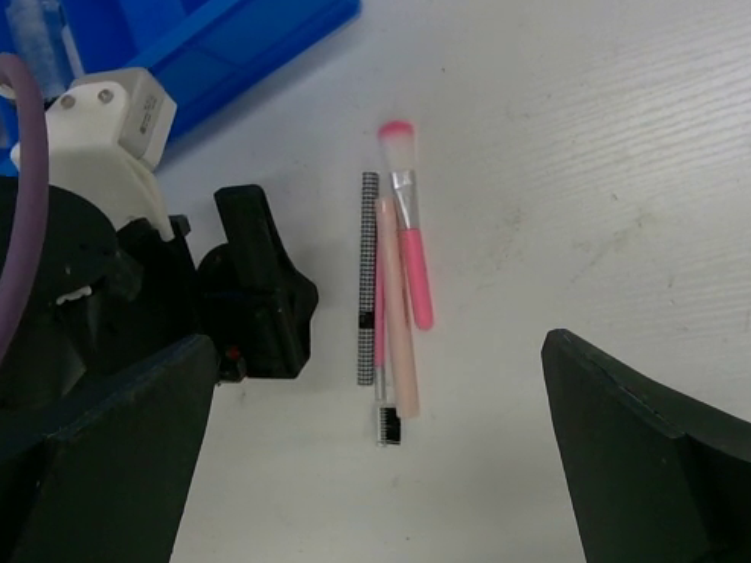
(1) Q: how far are the fingertips from the blue tray near (218, 11), in inches? Roughly is fine. Spell it out.
Solution: Nine inches
